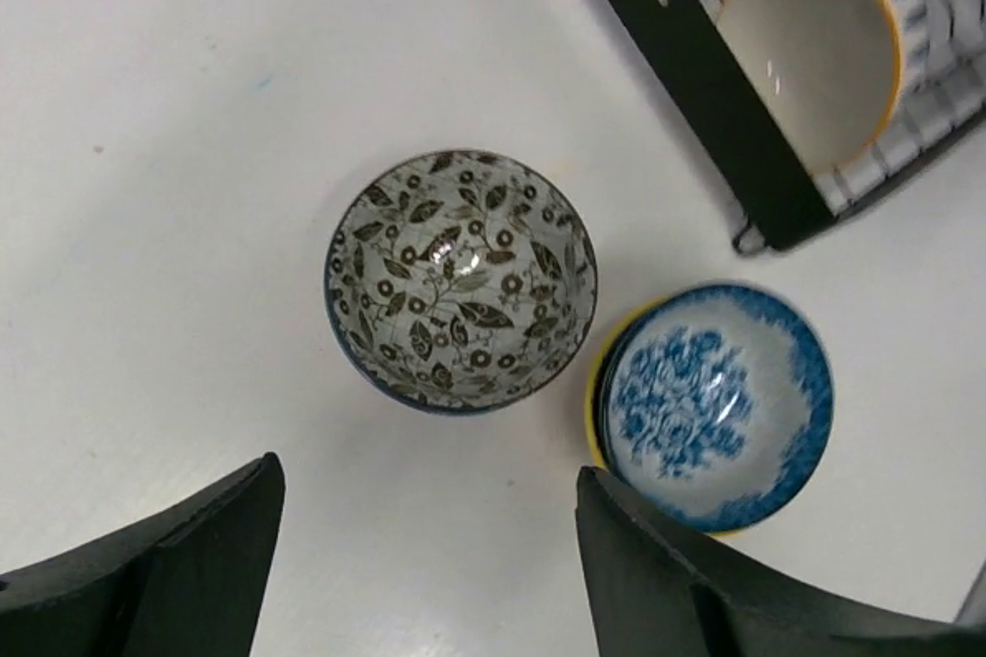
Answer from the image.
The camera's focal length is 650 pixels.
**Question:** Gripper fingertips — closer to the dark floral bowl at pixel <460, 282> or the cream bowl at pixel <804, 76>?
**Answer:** dark floral bowl

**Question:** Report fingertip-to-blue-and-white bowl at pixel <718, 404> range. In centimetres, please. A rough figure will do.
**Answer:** 25

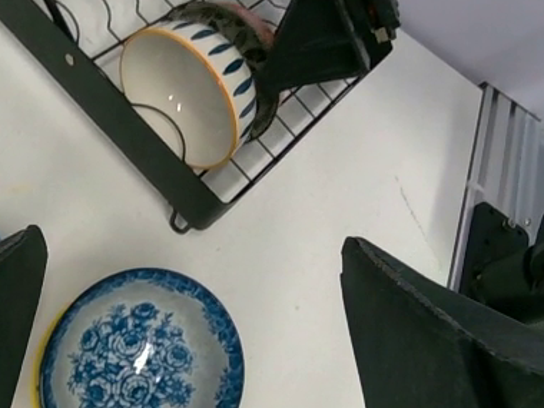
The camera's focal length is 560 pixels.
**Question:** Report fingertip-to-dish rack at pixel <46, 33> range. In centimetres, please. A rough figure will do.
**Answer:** 30

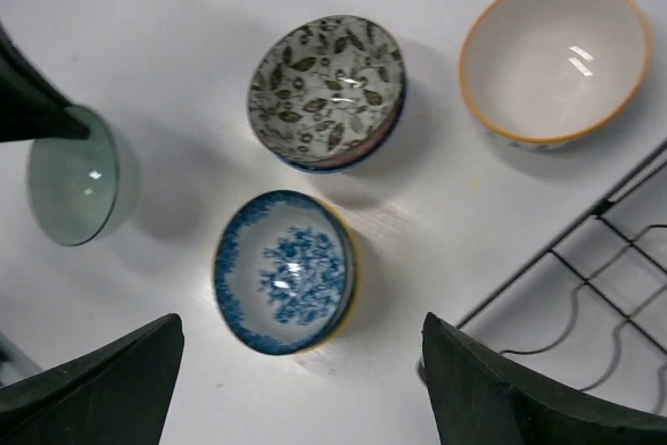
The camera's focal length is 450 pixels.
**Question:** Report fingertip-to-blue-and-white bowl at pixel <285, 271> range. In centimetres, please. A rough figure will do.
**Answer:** 22

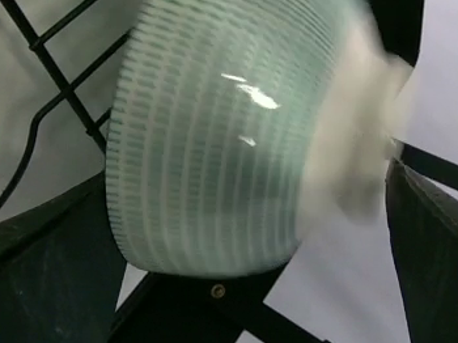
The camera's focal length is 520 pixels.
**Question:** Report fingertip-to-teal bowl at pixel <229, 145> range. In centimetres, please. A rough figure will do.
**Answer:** 4

